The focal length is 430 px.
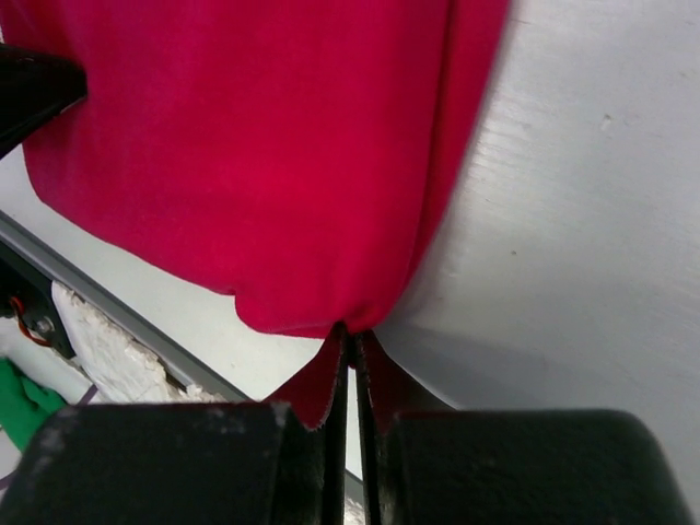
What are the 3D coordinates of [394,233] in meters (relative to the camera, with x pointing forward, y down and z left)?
(0.118, -0.010, -0.010)

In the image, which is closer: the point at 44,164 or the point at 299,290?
the point at 299,290

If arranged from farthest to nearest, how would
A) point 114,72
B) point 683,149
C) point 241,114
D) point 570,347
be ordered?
point 114,72 → point 241,114 → point 570,347 → point 683,149

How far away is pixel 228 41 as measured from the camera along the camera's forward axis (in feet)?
0.400

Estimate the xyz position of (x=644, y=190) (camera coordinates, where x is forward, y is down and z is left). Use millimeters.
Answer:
(85, -16, -57)

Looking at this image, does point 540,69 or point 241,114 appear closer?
point 540,69

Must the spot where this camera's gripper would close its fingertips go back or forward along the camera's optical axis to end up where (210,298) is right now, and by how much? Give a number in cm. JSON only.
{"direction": "forward", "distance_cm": 5.1}

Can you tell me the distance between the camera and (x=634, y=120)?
0.082m

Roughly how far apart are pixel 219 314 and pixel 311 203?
0.319 feet

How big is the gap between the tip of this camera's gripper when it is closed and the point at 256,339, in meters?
0.063

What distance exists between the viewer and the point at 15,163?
276 millimetres

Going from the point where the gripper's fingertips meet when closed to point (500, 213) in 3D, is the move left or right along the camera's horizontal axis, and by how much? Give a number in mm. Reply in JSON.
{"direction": "right", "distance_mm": 36}

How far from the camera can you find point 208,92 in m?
0.134

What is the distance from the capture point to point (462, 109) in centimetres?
9.9

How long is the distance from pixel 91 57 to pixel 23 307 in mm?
274

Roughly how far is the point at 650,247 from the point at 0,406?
637 millimetres

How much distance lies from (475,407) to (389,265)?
2.11 inches

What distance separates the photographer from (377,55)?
9.9 cm

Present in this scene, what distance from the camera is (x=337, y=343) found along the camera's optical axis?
120 millimetres

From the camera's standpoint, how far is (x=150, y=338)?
26.0 centimetres

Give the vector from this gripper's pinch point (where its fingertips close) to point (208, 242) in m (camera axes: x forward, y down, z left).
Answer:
(0.012, -0.028, 0.055)

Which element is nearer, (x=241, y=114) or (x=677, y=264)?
(x=677, y=264)

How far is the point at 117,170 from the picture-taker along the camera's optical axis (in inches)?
6.88

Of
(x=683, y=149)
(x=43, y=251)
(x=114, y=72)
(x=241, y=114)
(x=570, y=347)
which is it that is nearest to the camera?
(x=683, y=149)

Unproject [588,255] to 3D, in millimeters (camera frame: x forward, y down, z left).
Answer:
(97, -3, -52)

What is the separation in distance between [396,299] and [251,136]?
6.7 cm

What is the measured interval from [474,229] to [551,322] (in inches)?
1.20
